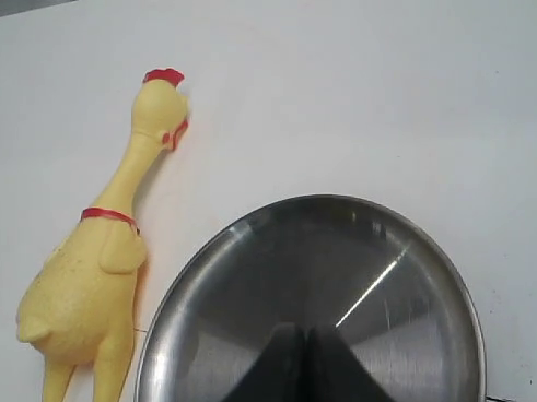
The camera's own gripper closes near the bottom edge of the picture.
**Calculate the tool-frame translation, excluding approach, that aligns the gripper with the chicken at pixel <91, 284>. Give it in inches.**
It's 6.4 inches left and 4.4 inches down in the gripper's frame.

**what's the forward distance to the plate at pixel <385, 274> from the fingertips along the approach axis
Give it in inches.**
9.9 inches.

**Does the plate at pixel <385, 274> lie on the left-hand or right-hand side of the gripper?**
That's right.

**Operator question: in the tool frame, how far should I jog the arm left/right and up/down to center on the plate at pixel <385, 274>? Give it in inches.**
In the tool frame, pointing the fingers straight at the plate at pixel <385, 274> calls for a shift of 2.6 inches right and 3.3 inches down.

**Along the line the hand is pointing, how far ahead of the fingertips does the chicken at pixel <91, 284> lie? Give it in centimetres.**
29.8 centimetres from the fingertips.

